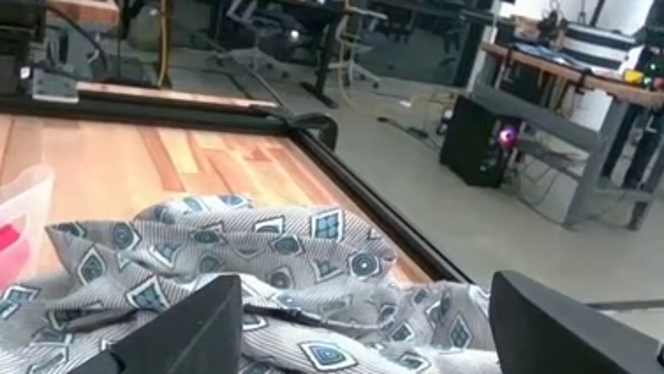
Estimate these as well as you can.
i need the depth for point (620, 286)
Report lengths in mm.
2622 millimeters.
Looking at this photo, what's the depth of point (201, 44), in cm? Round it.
468 centimeters.
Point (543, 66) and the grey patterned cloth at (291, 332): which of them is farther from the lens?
Point (543, 66).
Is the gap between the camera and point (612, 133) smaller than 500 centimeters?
Yes.
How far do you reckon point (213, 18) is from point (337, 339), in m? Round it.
4.71 meters.
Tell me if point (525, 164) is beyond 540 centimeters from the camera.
No.
